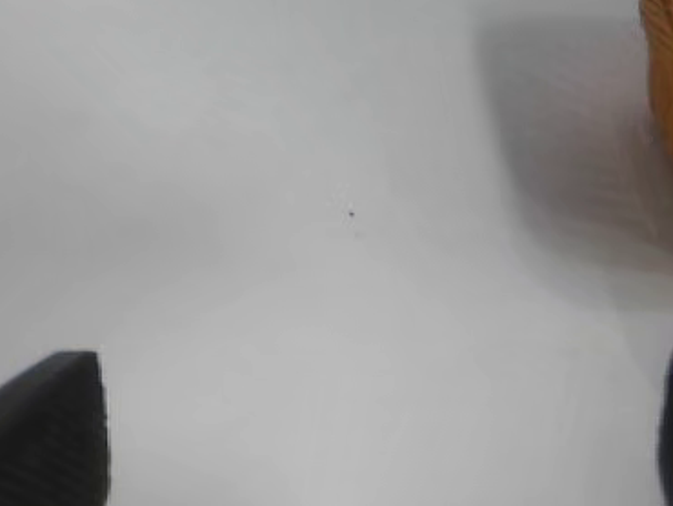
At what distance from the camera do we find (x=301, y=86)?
1.682 ft

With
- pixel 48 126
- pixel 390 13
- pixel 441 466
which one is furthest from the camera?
pixel 390 13

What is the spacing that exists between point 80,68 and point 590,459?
32.9 centimetres

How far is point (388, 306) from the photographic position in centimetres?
42.5

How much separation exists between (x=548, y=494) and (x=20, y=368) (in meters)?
0.22

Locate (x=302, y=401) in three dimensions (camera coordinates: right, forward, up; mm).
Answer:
(-14, 393, -61)

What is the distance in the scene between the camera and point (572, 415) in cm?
39.3

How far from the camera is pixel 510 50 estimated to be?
1.768ft

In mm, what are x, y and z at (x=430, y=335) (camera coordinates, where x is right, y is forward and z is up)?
(42, 415, -37)

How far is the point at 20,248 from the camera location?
0.44 meters

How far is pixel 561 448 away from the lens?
1.260ft

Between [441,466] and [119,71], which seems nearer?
[441,466]

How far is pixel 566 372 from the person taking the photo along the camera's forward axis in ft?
1.33

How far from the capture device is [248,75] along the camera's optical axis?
1.692 ft

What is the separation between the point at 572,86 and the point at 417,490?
0.26 metres

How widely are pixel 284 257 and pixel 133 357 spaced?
0.08 meters

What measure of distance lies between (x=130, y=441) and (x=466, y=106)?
0.25 meters

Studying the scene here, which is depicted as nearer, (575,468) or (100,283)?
(575,468)

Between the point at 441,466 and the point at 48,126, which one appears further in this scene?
the point at 48,126

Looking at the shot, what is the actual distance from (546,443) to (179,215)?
0.654 ft

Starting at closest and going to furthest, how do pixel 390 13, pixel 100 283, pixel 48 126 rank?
pixel 100 283
pixel 48 126
pixel 390 13

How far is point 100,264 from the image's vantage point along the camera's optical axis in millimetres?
433

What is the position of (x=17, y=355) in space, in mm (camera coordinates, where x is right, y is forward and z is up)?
(-132, 402, -42)
